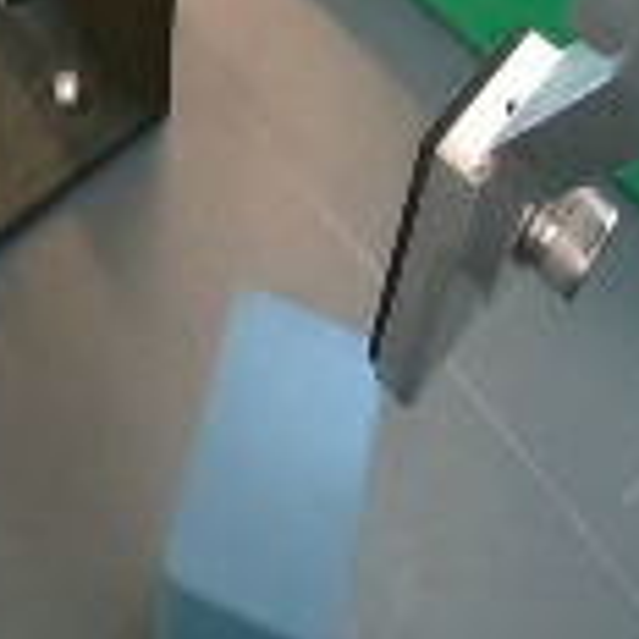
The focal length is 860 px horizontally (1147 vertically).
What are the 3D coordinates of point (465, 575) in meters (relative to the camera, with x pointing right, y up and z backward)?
(0.043, -0.058, -0.273)

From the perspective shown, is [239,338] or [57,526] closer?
[239,338]

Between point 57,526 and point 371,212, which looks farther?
point 371,212

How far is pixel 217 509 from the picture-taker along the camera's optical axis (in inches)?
6.21

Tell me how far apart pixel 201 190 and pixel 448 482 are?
0.115 meters

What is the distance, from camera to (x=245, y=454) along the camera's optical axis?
0.163 meters

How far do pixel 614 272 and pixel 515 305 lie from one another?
0.041 metres

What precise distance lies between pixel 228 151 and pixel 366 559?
0.124 meters

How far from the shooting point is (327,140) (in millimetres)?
332

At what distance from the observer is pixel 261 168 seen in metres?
0.321

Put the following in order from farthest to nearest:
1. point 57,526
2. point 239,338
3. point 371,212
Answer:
point 371,212 → point 57,526 → point 239,338

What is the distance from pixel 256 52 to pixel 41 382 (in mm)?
138

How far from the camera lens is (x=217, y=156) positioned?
320mm

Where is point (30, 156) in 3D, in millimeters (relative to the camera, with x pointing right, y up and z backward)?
(-103, 44, -295)

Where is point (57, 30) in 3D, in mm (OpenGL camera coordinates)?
(-101, 85, -321)

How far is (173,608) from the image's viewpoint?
6.31 inches

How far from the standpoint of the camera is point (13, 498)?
0.252 meters

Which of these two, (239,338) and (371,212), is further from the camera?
(371,212)

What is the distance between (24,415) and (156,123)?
0.335 feet

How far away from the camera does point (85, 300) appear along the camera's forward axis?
0.284 m

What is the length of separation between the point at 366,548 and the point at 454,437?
4.3cm

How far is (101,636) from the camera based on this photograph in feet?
0.795

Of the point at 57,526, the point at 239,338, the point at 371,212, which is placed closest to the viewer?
the point at 239,338
